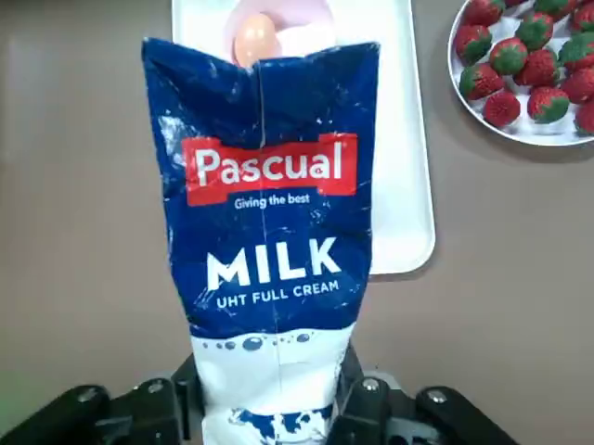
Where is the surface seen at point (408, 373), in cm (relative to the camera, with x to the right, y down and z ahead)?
(10.7, 14.5, 34.7)

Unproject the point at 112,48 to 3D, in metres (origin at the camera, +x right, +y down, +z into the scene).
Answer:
(-0.231, -0.219, 0.443)

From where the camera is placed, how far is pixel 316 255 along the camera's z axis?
0.104 meters

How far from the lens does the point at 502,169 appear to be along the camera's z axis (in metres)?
0.343

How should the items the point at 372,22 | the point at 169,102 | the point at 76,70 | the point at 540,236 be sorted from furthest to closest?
the point at 76,70 > the point at 372,22 > the point at 540,236 > the point at 169,102

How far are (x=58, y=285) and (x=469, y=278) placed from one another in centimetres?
46.5

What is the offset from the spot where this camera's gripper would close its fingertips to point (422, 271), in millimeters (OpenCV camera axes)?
(130, -8, 196)

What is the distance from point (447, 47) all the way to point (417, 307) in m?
0.262

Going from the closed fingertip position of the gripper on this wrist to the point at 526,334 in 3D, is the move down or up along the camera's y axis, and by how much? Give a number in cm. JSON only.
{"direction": "down", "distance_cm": 4.7}

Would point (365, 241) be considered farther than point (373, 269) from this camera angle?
No

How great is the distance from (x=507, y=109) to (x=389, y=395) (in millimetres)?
317

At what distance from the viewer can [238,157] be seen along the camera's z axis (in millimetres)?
95

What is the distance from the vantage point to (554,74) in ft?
1.030

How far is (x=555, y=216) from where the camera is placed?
13.04 inches

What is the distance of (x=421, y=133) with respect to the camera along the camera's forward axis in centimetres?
35.3

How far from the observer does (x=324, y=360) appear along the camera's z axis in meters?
0.112

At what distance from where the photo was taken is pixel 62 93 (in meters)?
0.454

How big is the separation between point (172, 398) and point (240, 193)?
6.1 centimetres

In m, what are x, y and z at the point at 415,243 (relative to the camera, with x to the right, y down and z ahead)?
(0.114, 0.019, 0.348)

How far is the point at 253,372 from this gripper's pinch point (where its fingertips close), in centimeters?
4.6

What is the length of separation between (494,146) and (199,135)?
13.31 inches

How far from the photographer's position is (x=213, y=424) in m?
0.117

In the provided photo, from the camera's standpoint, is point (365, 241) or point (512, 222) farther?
point (512, 222)

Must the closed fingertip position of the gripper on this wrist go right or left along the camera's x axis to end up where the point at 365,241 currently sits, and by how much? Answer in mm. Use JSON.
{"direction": "right", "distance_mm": 28}

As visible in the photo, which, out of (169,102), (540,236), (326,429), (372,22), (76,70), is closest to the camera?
(169,102)

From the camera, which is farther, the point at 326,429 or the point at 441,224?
the point at 441,224

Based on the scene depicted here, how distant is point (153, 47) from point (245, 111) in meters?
0.024
